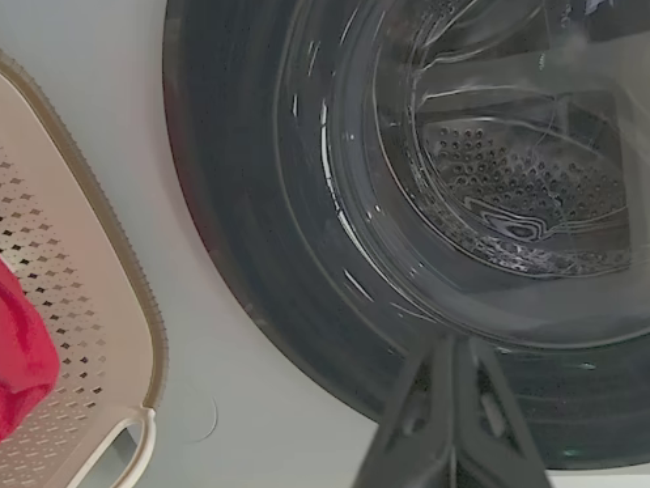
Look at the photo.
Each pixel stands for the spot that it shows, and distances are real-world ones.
- Please compute the straight-line distance between the spot at <187, 309> and the spot at <264, 394>.
- It comes to 9 cm.
- Need to know the nearer one: the spot at <187, 309> or the spot at <131, 7>.
- The spot at <131, 7> sits closer.
- What's the distance to the spot at <264, 394> from the camera position?
- It's about 53 cm away.
- Check: the spot at <247, 90> nearer than 86 cm to camera? Return a boolean.
- true
